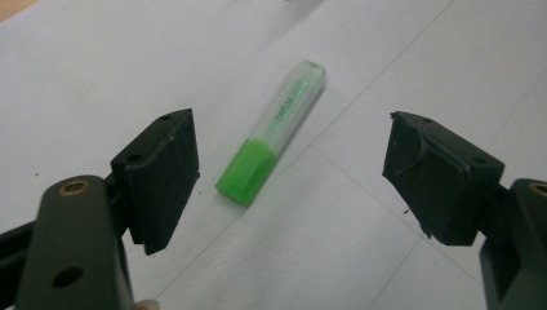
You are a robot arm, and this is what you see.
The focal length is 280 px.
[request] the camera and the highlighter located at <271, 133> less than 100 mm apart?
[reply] No
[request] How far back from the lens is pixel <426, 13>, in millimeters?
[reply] 246 mm
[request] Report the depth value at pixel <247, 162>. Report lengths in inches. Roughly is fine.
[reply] 7 in
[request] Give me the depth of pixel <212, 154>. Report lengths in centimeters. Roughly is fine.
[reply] 20 cm
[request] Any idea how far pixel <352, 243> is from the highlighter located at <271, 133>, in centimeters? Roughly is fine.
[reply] 9 cm
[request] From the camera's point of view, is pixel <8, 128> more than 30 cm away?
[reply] No
